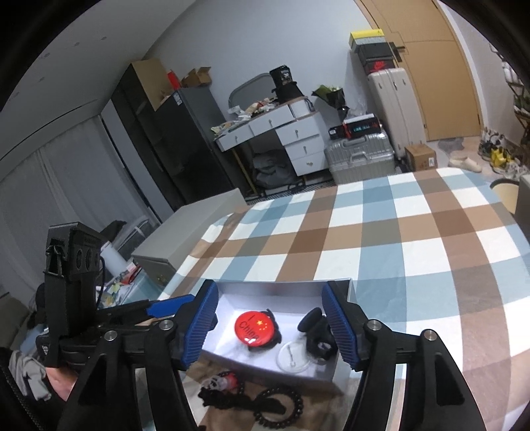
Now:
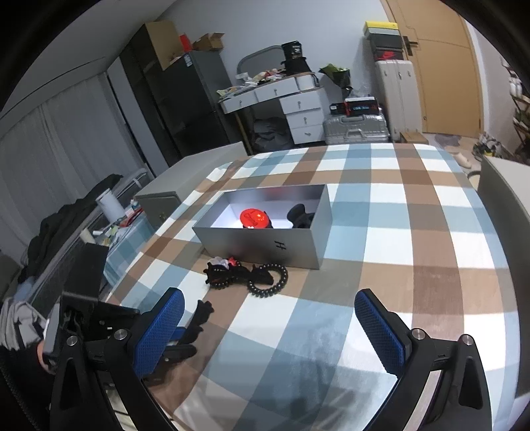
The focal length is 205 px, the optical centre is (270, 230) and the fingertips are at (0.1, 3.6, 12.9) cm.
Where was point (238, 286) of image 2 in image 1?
[242, 409]
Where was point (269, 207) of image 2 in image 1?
[274, 303]
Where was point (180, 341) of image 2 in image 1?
out of view
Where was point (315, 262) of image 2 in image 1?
[337, 392]
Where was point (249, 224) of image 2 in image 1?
[247, 337]
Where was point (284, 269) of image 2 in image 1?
[298, 398]
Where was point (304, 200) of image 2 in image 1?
[320, 296]
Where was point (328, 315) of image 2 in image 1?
out of view
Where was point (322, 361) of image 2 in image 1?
out of view
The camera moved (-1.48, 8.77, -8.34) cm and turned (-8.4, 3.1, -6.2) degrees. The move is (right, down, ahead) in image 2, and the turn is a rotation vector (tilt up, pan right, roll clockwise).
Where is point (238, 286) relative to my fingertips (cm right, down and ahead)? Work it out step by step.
Same point in image 1: (242, 409)
Lens distortion: too large to triangulate
Depth by eye ~ 26.0 cm
Right of the camera ~ -4.3 cm
Down from the camera ~ 7.3 cm
From the fingertips = (right, down, depth) - fingertips = (-4.3, 7.3, 26.0) - (0.1, 3.6, 12.9) = (-4.4, 3.7, 13.1) cm
Is that point where the fingertips would close? no
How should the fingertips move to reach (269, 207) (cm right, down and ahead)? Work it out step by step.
Same point in image 1: (274, 303)
Lens distortion: small
Corrected for the turn = (274, 303) rotated by (8.4, -3.1, 6.2) degrees = (257, 270)
Shift in y = 270 - 207 = 63 px
Pixels from centre = 270 - 230 = 40 px
Depth = (focal length * move down - pixels from centre * move ahead) / shift = (205 * 8.77 - 40 * (-8.34)) / 63 = (1797.85 - (-333.6)) / 63 = 2131.45 / 63 = 33.8 cm
Right of the camera = (x - centre x) * depth / focal length = (269 - 270) * 33.8 / 205 = -0.2 cm
Down from the camera = (y - centre y) * depth / focal length = (207 - 230) * 33.8 / 205 = -3.8 cm
From the fingertips = (right, down, depth) - fingertips = (-0.2, -3.8, 33.8) - (0.1, 3.6, 12.9) = (-0.3, -7.4, 20.9) cm
Is that point where the fingertips would close? no
